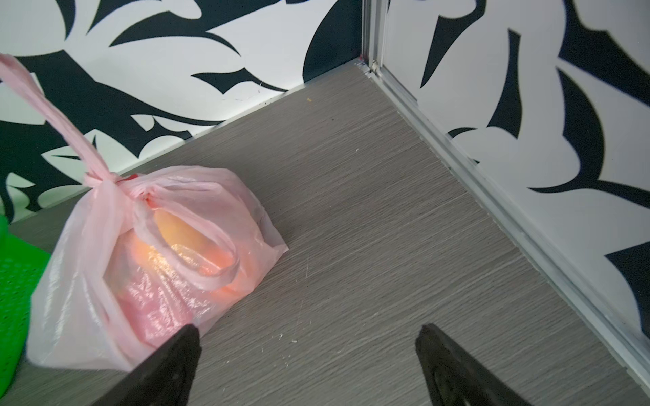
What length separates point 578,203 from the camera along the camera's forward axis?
25.6 cm

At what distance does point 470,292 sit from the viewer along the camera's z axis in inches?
10.27

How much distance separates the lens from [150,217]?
218 mm

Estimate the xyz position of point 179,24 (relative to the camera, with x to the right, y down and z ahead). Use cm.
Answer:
(-21.3, -26.3, 35.5)

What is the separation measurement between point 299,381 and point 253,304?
0.329 feet

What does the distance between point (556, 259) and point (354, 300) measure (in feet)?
0.800

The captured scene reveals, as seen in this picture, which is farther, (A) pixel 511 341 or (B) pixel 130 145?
(B) pixel 130 145

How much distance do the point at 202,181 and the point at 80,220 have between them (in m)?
0.125

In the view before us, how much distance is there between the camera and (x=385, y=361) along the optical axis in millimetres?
246

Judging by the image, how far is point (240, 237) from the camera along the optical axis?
0.240m

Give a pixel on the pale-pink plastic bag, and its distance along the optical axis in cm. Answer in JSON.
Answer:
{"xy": [80, 281], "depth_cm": 21.4}

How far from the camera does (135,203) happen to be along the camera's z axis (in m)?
0.221

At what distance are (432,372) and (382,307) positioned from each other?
19.9 centimetres

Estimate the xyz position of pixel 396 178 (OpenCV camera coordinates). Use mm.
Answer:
(122, -37, 344)

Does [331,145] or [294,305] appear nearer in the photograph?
[294,305]

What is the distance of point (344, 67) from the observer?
48.2cm

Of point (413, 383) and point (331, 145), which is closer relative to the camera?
point (413, 383)

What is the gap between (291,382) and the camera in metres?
0.255
